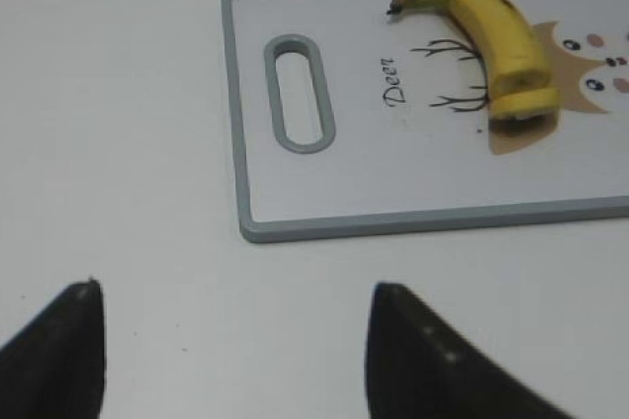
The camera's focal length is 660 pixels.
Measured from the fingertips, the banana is 38.0 centimetres away.
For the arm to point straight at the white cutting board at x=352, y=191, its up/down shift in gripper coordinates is 9.0 centimetres down.
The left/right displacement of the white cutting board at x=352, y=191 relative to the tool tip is 7.6 centimetres to the right.
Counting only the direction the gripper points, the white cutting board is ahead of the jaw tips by 27.2 centimetres.
